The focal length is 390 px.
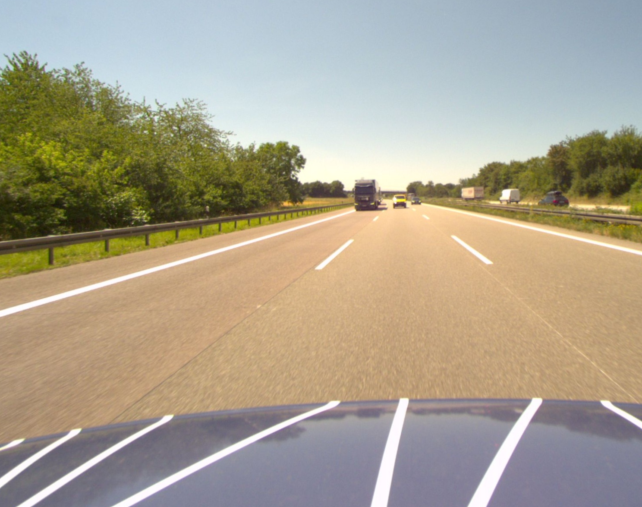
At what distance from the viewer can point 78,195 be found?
19472 millimetres

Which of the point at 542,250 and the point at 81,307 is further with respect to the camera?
the point at 542,250

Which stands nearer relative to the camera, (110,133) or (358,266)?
(358,266)

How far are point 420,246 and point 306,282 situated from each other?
539 centimetres

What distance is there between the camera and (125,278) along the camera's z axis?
10.0 meters

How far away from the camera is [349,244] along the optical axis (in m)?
14.2

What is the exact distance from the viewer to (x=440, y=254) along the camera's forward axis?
10.6m

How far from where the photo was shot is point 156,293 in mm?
8373

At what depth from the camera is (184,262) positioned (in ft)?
40.3

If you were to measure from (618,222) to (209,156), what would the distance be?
3568 cm

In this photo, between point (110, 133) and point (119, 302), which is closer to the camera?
point (119, 302)

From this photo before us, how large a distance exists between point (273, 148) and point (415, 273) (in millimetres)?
56141

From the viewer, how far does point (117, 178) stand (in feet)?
70.1

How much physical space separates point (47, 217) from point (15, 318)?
11.6 m

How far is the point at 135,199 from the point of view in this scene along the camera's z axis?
20.7m

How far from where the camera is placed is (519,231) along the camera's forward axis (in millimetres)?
15438

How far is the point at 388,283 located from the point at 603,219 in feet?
38.8

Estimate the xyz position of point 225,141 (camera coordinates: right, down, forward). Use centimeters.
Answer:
(-944, -1181, 4292)

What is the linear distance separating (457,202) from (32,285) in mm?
48505

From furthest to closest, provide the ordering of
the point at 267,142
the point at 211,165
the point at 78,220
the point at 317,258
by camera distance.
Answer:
the point at 267,142 → the point at 211,165 → the point at 78,220 → the point at 317,258

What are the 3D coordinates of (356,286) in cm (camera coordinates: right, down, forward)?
(74, 61, 756)

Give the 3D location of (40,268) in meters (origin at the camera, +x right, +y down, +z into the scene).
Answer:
(-7.29, 0.27, 12.68)

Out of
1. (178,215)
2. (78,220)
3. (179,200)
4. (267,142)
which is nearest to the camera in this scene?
(78,220)
